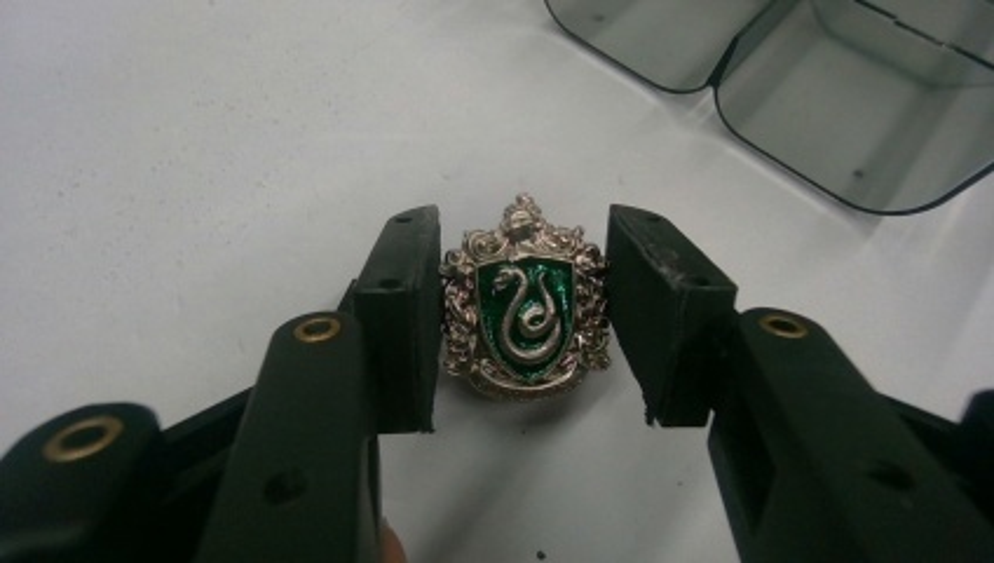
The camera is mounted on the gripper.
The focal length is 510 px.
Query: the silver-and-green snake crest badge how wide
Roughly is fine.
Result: ~3 cm
